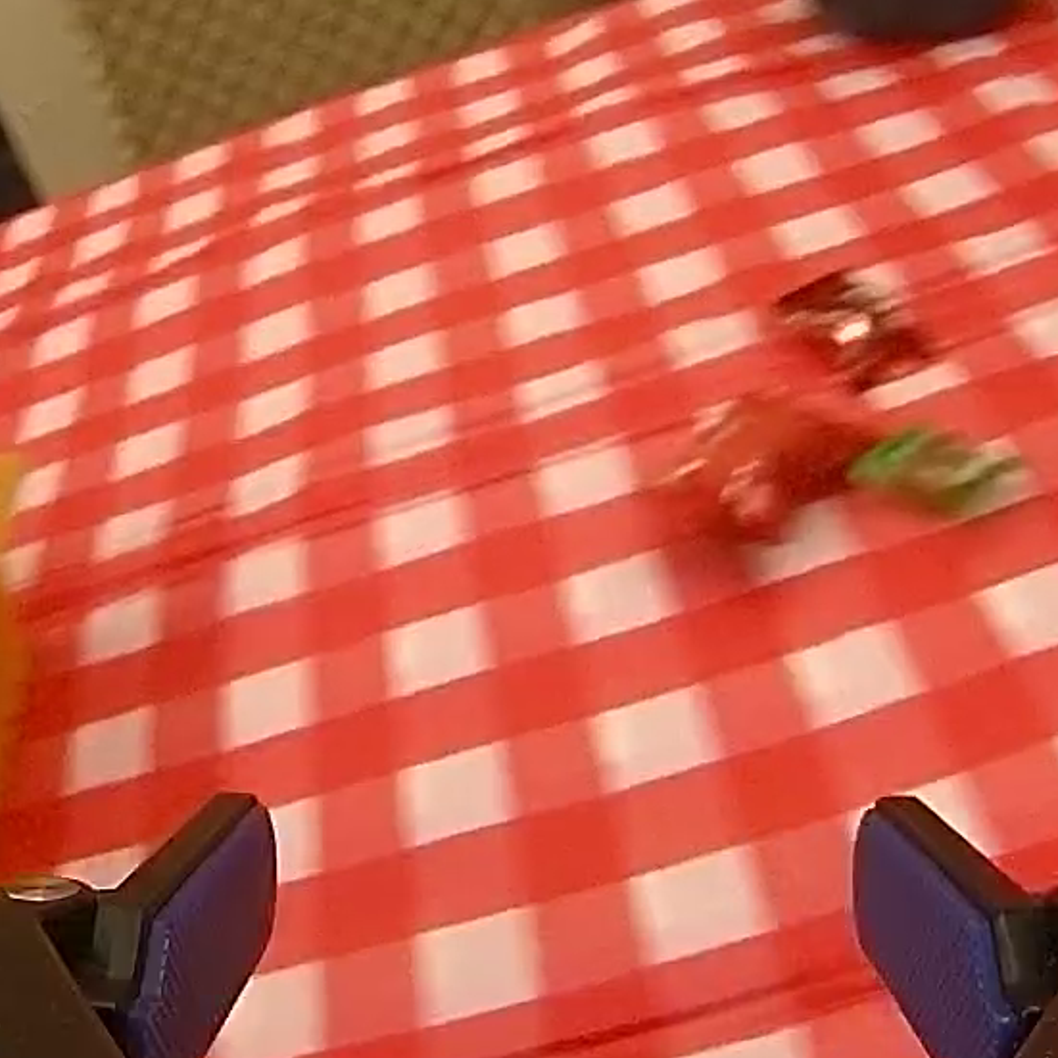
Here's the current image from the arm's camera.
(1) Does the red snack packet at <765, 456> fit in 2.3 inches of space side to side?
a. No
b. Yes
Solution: b. Yes
